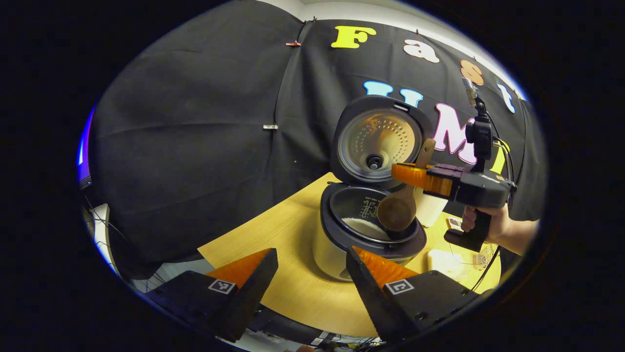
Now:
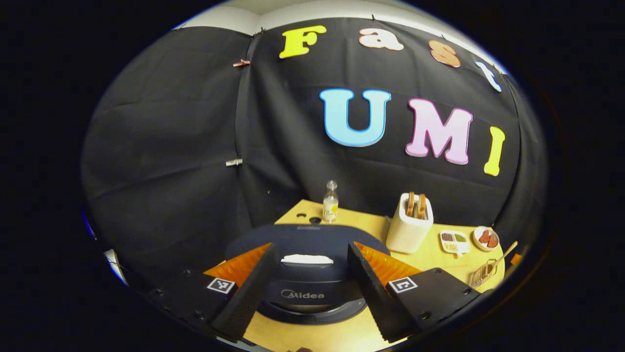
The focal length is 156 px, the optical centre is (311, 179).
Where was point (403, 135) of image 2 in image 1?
[427, 131]
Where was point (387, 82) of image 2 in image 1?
[421, 86]
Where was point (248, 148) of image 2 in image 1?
[285, 118]
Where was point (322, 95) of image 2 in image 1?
[366, 84]
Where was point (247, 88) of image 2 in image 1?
[295, 65]
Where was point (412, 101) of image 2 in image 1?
[439, 105]
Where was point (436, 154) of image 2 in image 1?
[451, 151]
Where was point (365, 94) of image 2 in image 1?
[402, 91]
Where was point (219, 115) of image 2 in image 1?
[267, 82]
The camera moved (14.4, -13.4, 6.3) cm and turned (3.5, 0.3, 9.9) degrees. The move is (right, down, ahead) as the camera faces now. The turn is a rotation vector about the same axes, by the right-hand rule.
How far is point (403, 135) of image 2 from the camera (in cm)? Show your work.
In image 1: (427, 131)
Lens distortion: too large to triangulate
Estimated depth ≈ 58.7 cm
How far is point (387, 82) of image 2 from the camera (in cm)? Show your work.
In image 1: (421, 86)
Lens distortion: too large to triangulate
Estimated depth ≈ 52.1 cm
